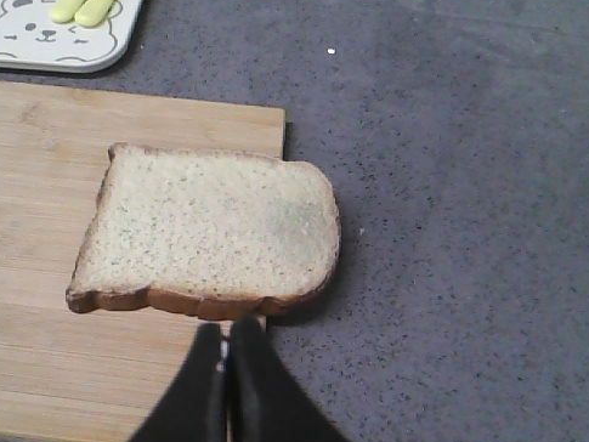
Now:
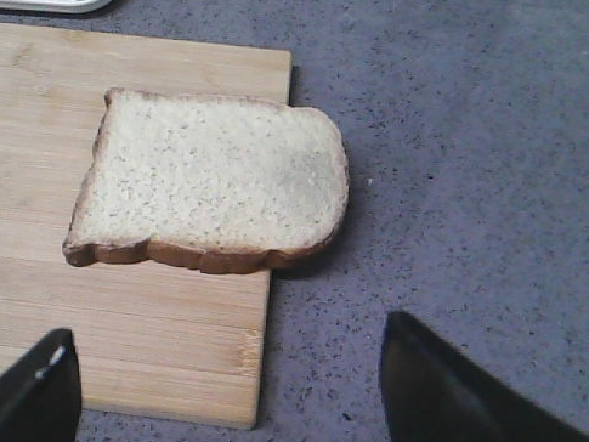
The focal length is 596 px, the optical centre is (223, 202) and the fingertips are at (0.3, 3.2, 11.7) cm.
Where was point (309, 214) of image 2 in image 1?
[303, 262]
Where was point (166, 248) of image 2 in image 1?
[166, 295]
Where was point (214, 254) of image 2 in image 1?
[211, 301]
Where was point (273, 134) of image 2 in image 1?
[268, 186]
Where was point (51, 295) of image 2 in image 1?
[53, 341]
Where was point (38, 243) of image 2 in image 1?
[42, 290]
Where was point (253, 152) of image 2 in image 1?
[249, 203]
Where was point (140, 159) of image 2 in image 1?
[141, 210]
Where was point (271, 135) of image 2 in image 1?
[266, 187]
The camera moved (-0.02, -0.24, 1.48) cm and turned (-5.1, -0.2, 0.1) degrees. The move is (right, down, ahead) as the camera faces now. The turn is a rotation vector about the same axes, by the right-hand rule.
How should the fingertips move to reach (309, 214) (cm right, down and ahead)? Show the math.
Match in image 1: (303, 262)
Lens distortion: small
With the camera's turn undone = (303, 262) rotated by (5.1, 0.2, -0.1) degrees = (305, 209)
Parallax in y = 209 − 214 = -5 px, too small to triangulate
Estimated depth ≈ 29.9 cm
Right of the camera = (x − centre x) × depth ÷ focal length = (309 − 223) × 29.9 ÷ 596 = 4.3 cm
Down from the camera = (y − centre y) × depth ÷ focal length = (214 − 202) × 29.9 ÷ 596 = 0.6 cm
From the fingertips = (right, down, depth) − fingertips = (4.3, 0.6, 29.9) − (0.3, 3.2, 11.7) = (4.0, -2.6, 18.2) cm
Between the fingers? no
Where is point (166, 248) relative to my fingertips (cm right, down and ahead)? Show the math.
Match in image 1: (166, 295)
Lens distortion: small
With the camera's turn undone = (166, 295) rotated by (5.1, 0.2, -0.1) degrees = (169, 241)
Parallax in y = 241 − 248 = -7 px, too small to triangulate
Estimated depth ≈ 29.1 cm
Right of the camera = (x − centre x) × depth ÷ focal length = (166 − 223) × 29.1 ÷ 596 = -2.8 cm
Down from the camera = (y − centre y) × depth ÷ focal length = (248 − 202) × 29.1 ÷ 596 = 2.2 cm
From the fingertips = (right, down, depth) − fingertips = (-2.8, 2.2, 29.1) − (0.3, 3.2, 11.7) = (-3.1, -1.0, 17.4) cm
Between the fingers? no
